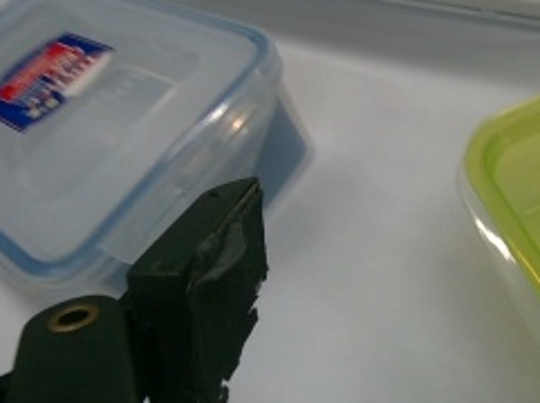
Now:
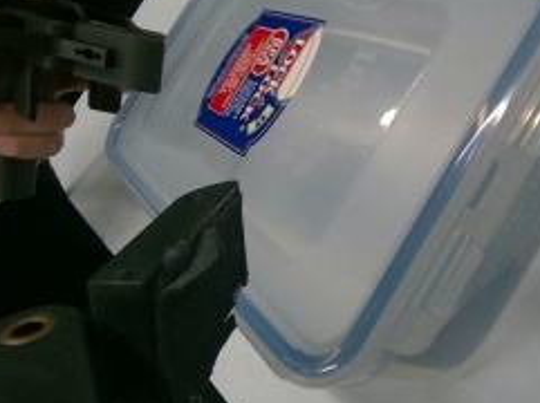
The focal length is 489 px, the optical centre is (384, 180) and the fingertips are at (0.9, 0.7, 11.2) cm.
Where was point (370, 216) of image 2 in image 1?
[114, 175]
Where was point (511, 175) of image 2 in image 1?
[217, 158]
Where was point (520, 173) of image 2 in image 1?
[223, 158]
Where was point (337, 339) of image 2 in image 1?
[69, 251]
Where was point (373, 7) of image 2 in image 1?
[149, 45]
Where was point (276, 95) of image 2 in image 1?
[63, 93]
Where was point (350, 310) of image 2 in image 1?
[83, 234]
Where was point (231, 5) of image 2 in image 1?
[36, 22]
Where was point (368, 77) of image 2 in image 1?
[136, 89]
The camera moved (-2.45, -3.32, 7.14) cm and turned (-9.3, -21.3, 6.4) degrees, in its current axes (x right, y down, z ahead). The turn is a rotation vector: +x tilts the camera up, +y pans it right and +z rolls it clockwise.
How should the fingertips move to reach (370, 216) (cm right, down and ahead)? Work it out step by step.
In image 1: (114, 175)
Lens distortion: small
Without the rotation = (114, 175) rotated by (9.3, 21.3, -6.4) degrees = (314, 117)
Shift in y = 117 − 216 = -99 px
Pixels from centre = 117 − 180 = -63 px
Depth = (focal length × move down − pixels from centre × move ahead) / shift = (489 × (-3.32) − (-63) × 7.14) / (-99) = (-1623.48 − (-449.82)) / (-99) = -1173.66 / (-99) = 11.9 cm
Right of the camera = (x − centre x) × depth / focal length = (370 − 384) × 11.9 / 489 = -0.3 cm
Down from the camera = (y − centre y) × depth / focal length = (216 − 180) × 11.9 / 489 = 0.9 cm
From the fingertips = (right, down, depth) − fingertips = (-0.3, 0.9, 11.9) − (0.9, 0.7, 11.2) = (-1.2, 0.2, 0.7) cm
Would the fingertips close on that exact spot? yes
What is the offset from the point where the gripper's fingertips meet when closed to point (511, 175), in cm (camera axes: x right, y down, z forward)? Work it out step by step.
In image 1: (217, 158)
Lens distortion: small
Without the rotation = (217, 158) rotated by (9.3, 21.3, -6.4) degrees = (398, 88)
Shift in x = 398 − 511 = -113 px
Pixels from centre = 398 − 384 = 14 px
Depth = (focal length × move right − pixels from centre × move ahead) / shift = (489 × (-2.45) − 14 × 7.14) / (-113) = (-1198.05 − 99.96) / (-113) = -1298.01 / (-113) = 11.5 cm
Right of the camera = (x − centre x) × depth / focal length = (511 − 384) × 11.5 / 489 = 3.0 cm
Down from the camera = (y − centre y) × depth / focal length = (175 − 180) × 11.5 / 489 = -0.1 cm
From the fingertips = (right, down, depth) − fingertips = (3.0, -0.1, 11.5) − (0.9, 0.7, 11.2) = (2.1, -0.8, 0.3) cm
Would the fingertips close on that exact spot? maybe
